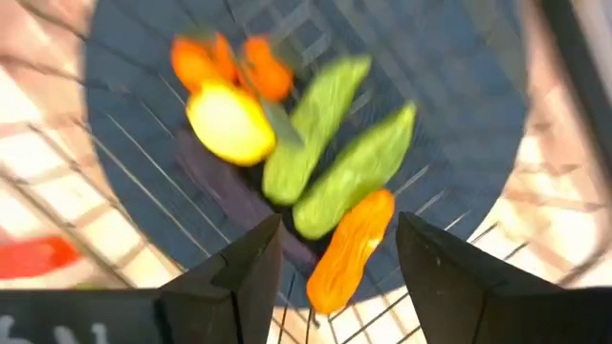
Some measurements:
Test: the orange pepper width greater than 2 cm? Return a boolean.
Answer:
true
Hey, which is nearer the camera, the orange pepper or the yellow lemon?
Answer:
the yellow lemon
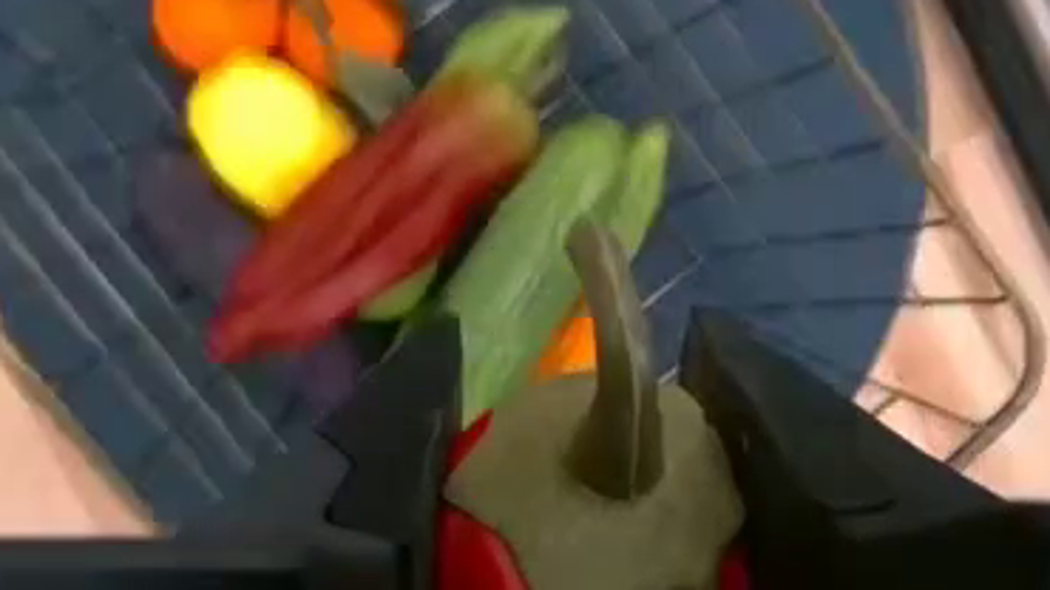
Test: the lemon width greater than 10 cm? Return a boolean.
Answer:
false
Hey, which is nearer the camera, the long red pepper or the stem?
Answer:
the stem
